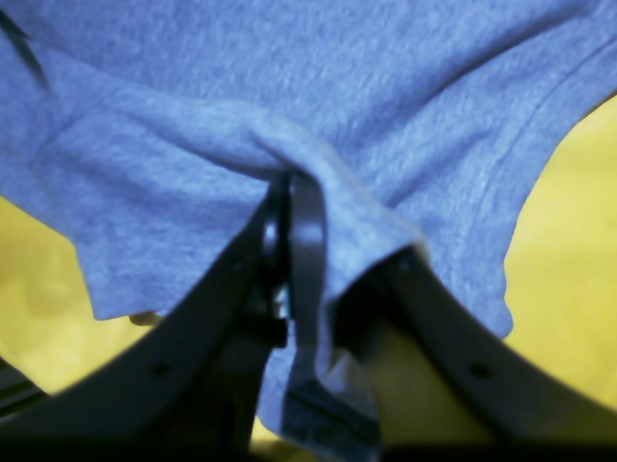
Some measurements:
### Depth reading at pixel (586, 338)?
Options: 32.1 cm | 19.2 cm
19.2 cm

### Depth reading at pixel (194, 84)?
Options: 33.3 cm | 21.4 cm
21.4 cm

### Depth reading at pixel (500, 178)?
Options: 30.7 cm | 18.5 cm
18.5 cm

